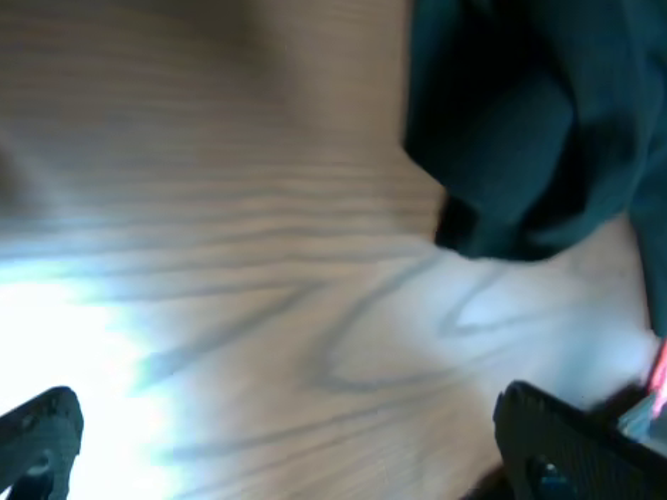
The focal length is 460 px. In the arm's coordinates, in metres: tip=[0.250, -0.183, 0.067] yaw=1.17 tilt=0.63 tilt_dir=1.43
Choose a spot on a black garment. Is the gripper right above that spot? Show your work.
Black garment: pixel (575, 110)
Going straight down, the gripper lands at: (152, 286)
Gap right in the image ≈ 0.144 m
Gap up in the image ≈ 0.059 m
Image right, in the arm's axes = (cos(yaw), sin(yaw)) = (cos(1.17), sin(1.17)) = (0.390, 0.921)
Image up, in the arm's axes = (-sin(yaw), cos(yaw)) = (-0.921, 0.390)
Move = gap right * image right + gap up * image up = 0.144 * (0.390, 0.921) + 0.059 * (-0.921, 0.390) = (0.002, 0.156) m
Goal = tip + move = (0.250, -0.183) + (0.002, 0.156) = (0.252, -0.027) m
Length of the move = sqrt(0.002^2 + 0.156^2) = 0.156 m
Lined up (within 0.02 m)? 0.156 >= 0.02, so no
